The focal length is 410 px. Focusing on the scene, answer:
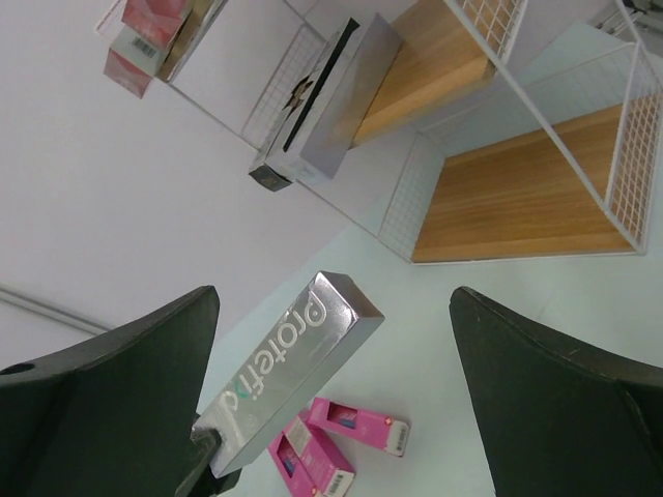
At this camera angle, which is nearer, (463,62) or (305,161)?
(463,62)

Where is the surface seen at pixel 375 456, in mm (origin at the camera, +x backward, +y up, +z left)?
(-489, -249, -48)

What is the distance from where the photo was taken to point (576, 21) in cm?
58.9

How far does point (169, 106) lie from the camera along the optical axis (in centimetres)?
64.7

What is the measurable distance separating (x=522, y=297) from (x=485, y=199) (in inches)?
6.11

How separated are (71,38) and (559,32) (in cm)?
71.4

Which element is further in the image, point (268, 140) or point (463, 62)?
point (268, 140)

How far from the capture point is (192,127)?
673 mm

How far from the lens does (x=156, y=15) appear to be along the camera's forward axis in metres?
0.31

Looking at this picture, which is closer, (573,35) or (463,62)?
(463,62)

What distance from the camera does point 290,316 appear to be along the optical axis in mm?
272

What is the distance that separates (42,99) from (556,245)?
2.490ft

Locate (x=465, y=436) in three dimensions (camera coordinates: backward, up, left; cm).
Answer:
(-41.3, -19.0, -13.3)

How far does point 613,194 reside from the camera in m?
0.34

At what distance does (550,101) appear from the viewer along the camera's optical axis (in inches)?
19.79

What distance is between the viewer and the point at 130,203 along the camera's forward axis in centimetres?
76.4

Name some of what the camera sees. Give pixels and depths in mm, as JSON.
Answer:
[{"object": "carton", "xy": [295, 378], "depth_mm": 270}]

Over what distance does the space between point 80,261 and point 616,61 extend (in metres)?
0.96
